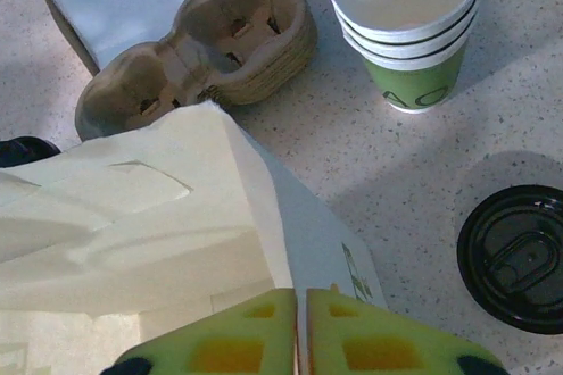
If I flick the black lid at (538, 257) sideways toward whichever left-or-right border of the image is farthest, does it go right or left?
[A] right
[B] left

B

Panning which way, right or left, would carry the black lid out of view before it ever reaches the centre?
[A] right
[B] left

B

